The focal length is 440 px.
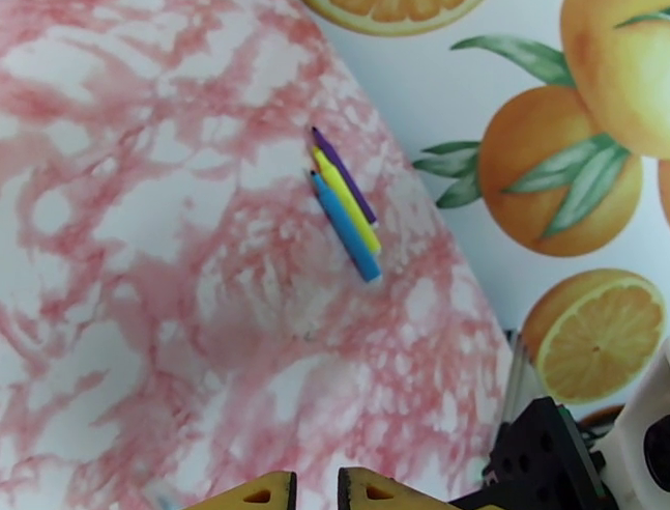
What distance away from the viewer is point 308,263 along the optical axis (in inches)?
14.48

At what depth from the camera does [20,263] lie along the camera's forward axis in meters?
0.190

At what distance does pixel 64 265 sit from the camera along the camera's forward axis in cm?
21.1

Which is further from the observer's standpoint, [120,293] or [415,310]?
[415,310]

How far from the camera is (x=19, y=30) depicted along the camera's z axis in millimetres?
219

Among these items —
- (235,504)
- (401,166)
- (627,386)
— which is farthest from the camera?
(627,386)

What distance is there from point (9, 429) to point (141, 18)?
340 millimetres

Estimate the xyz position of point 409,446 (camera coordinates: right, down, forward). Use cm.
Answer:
(7.1, 17.8, 38.0)

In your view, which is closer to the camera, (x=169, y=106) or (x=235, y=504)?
(x=235, y=504)

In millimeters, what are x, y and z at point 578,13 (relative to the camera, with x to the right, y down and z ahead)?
(339, -334, 456)

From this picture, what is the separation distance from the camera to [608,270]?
23.59 inches

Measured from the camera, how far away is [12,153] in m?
0.202

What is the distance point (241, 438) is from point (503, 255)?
54.6cm

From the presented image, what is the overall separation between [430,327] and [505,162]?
0.293 meters

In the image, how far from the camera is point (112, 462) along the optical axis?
19.0 centimetres

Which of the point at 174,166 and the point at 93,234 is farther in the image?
the point at 174,166

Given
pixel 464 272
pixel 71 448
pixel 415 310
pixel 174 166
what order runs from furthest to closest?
pixel 464 272 > pixel 415 310 > pixel 174 166 > pixel 71 448

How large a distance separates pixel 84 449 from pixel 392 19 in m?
0.642

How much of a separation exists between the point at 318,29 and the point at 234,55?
0.224 meters

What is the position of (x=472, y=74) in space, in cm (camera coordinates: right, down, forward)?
(20.1, -26.2, 57.3)

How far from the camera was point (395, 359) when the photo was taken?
0.412 m

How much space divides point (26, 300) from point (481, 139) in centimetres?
60.2

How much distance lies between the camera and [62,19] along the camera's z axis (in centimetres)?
25.3
